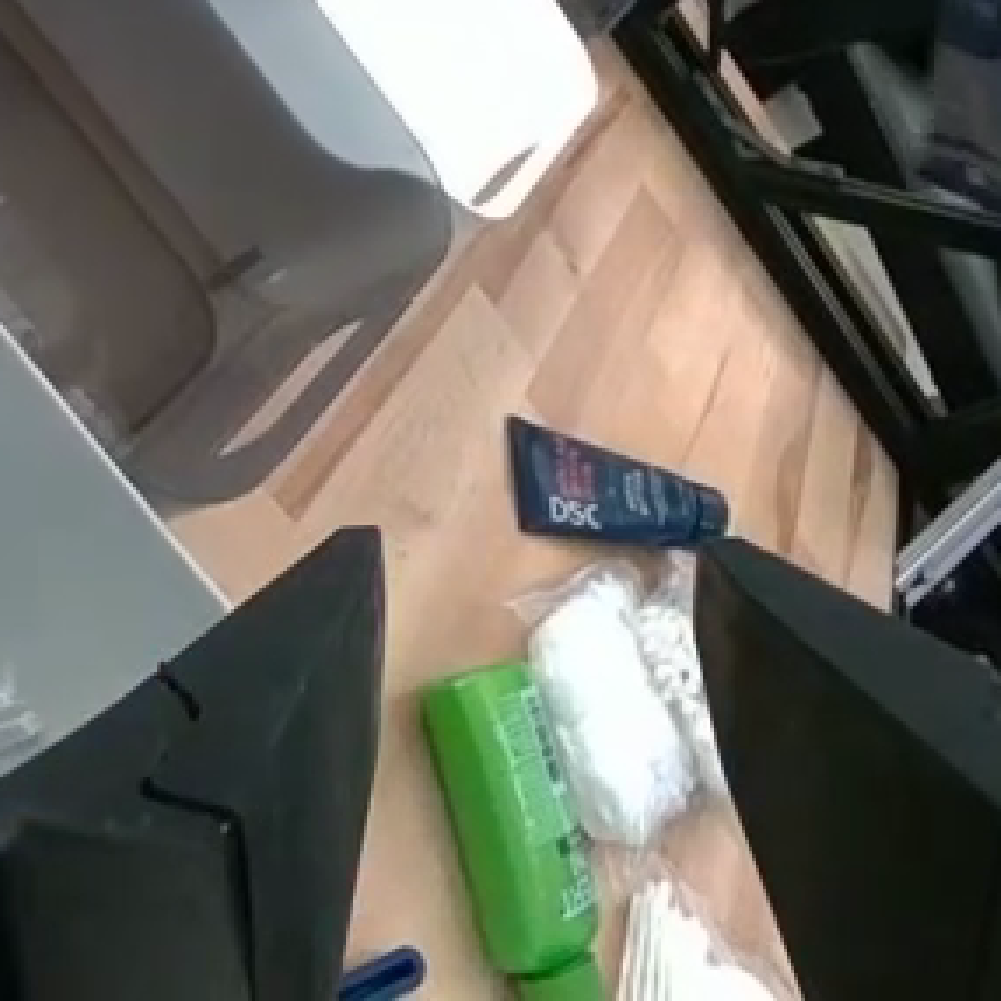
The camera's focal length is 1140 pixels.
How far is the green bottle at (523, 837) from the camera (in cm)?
31.8
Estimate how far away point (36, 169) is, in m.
0.301
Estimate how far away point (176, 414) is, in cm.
29.7
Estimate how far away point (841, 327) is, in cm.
70.4
